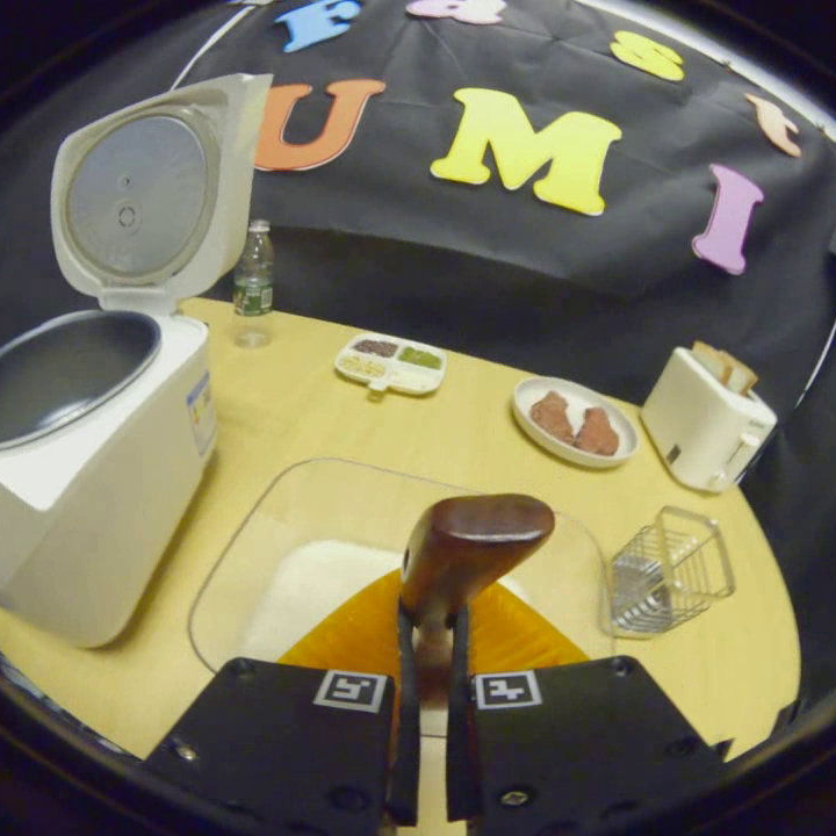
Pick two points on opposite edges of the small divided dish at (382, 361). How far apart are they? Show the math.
Physical span ≈ 16.6 cm
Opposite edges: (337, 354), (443, 376)
Span in pixels = √((443 − 337)² + (376 − 354)²) = 108 px
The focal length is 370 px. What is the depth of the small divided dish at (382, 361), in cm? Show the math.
Depth = focal length × physical span ÷ span in pixels = 370 × 16.6 ÷ 108 = 56.9 cm
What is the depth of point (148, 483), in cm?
19.1
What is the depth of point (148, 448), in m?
0.186
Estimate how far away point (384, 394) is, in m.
0.500
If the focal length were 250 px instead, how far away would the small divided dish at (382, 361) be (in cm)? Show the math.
Depth = focal length × physical span ÷ span in pixels = 250 × 16.6 ÷ 108 = 38.4 cm
